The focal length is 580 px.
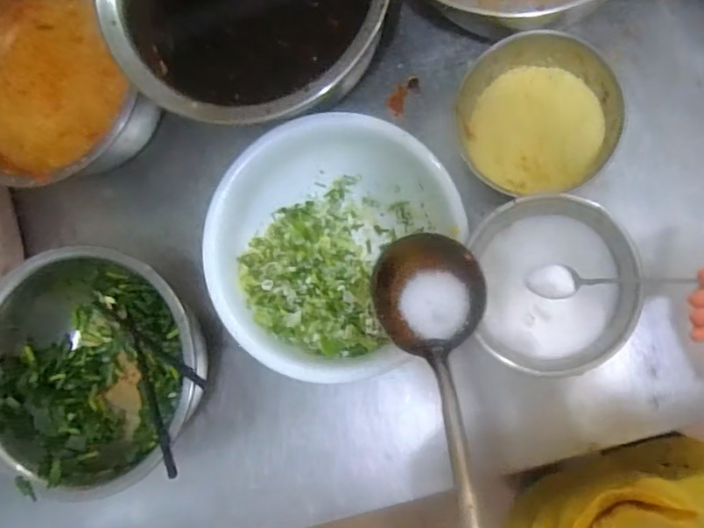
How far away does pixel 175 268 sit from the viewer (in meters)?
0.685

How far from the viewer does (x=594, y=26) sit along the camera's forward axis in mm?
562

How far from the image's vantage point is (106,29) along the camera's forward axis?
1.809ft

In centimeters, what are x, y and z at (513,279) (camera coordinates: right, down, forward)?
(15.3, 1.5, 52.7)

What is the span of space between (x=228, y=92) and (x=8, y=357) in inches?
13.69

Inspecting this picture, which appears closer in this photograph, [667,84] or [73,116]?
[667,84]

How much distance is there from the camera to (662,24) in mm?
547

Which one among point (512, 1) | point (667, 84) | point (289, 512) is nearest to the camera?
point (512, 1)

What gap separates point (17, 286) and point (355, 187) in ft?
1.132

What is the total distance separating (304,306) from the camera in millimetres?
571

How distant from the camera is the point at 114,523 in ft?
2.179

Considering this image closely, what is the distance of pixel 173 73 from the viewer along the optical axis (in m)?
0.592

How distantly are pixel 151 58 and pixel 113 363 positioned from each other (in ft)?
1.079

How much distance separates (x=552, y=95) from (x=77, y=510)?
67.5 centimetres

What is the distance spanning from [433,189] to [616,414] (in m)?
0.284

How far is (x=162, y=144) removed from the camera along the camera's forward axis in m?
0.681

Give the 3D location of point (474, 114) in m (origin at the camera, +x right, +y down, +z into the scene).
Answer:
(0.123, -0.149, 0.567)

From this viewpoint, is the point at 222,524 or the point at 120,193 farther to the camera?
the point at 120,193

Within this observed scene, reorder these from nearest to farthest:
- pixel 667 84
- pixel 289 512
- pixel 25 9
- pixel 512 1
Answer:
pixel 512 1, pixel 667 84, pixel 289 512, pixel 25 9

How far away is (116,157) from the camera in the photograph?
0.667m

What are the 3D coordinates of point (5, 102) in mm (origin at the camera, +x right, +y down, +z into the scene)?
(-368, -173, 677)

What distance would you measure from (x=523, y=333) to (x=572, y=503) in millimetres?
255

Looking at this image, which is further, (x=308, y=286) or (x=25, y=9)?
(x=25, y=9)
